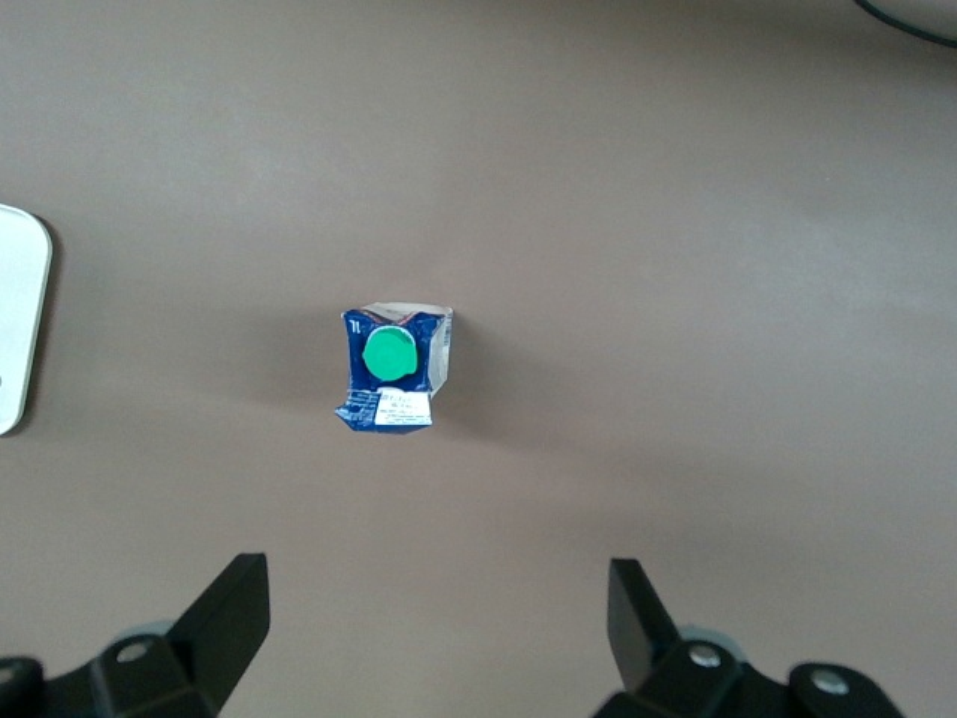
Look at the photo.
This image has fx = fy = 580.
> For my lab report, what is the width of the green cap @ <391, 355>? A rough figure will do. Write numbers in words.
Thirty-four millimetres.
